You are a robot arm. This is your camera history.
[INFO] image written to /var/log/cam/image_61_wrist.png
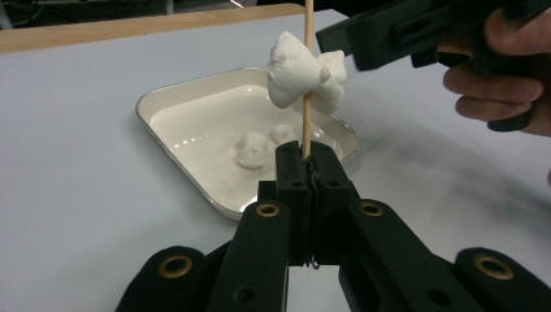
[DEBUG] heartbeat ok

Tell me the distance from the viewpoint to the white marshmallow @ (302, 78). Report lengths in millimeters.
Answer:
101 millimeters.
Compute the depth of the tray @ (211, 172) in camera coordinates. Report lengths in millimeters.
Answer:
214 millimeters.
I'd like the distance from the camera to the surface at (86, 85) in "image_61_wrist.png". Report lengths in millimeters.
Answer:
260 millimeters.
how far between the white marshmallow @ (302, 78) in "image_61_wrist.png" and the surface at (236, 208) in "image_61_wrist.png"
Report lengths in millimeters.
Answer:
119 millimeters.
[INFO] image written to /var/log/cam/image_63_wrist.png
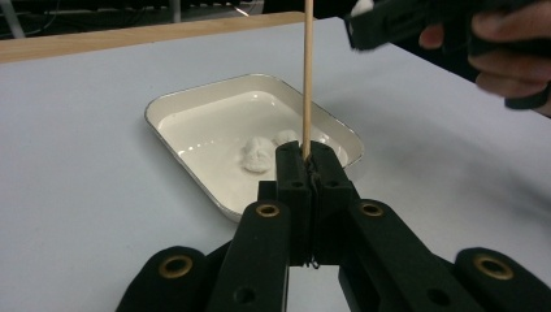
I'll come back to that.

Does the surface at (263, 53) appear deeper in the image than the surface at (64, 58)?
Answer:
Yes.
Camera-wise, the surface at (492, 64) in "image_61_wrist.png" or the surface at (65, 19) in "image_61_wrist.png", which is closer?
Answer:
The surface at (492, 64) in "image_61_wrist.png".
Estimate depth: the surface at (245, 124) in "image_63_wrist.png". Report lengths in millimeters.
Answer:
270 millimeters.
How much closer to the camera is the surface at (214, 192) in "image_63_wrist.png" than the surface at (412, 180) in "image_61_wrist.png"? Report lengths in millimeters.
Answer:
51 millimeters.
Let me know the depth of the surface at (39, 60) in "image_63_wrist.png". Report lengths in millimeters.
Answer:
285 millimeters.
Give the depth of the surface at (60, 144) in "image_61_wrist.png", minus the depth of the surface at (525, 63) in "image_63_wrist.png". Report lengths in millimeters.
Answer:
29 millimeters.
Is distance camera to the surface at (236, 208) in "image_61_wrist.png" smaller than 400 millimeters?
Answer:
Yes.
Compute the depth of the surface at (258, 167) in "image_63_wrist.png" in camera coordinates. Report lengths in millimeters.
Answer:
222 millimeters.
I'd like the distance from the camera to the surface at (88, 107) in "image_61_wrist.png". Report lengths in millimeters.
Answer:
240 millimeters.
